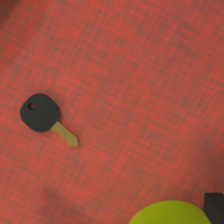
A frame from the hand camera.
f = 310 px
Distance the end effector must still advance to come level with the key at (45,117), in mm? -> about 47 millimeters
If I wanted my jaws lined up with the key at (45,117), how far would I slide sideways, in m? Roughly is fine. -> left 0.03 meters
